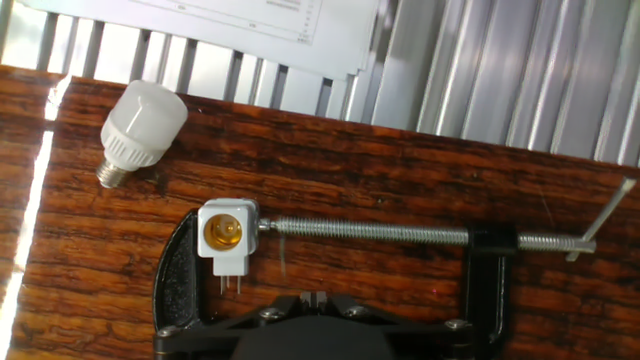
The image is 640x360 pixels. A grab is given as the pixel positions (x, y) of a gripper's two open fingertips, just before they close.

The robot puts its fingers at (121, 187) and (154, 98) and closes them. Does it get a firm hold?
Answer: No

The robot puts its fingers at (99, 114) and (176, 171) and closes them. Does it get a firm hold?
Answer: Yes

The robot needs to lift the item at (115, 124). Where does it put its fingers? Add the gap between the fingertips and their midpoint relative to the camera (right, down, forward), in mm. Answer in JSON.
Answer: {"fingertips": [[104, 114], [175, 166]], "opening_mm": 69, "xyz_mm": [-146, -28, 362]}

